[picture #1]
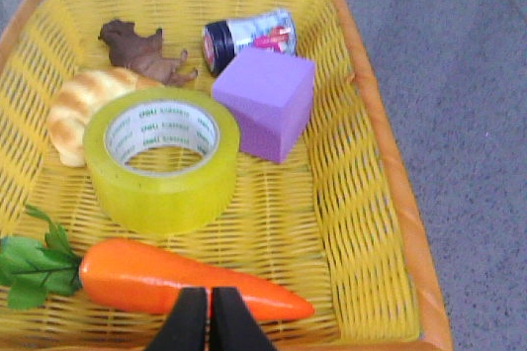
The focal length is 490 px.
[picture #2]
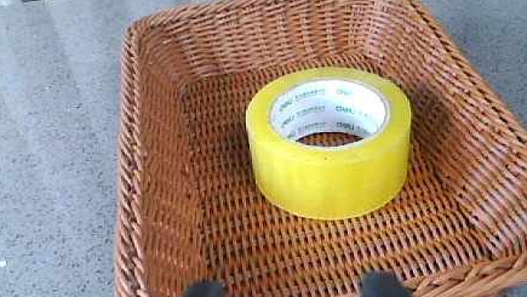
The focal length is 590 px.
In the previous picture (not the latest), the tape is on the left.
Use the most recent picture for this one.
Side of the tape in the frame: right.
